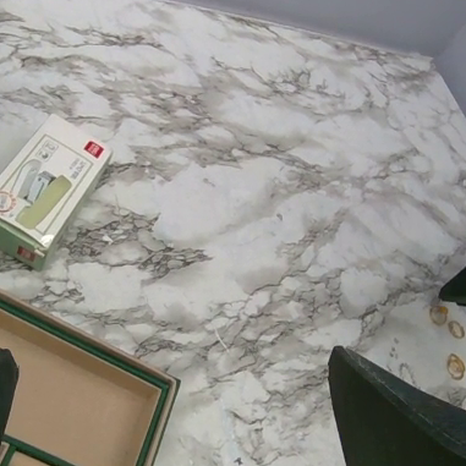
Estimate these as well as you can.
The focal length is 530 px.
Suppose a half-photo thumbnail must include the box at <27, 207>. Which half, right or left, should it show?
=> Left
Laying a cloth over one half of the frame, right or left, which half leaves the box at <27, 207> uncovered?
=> Right
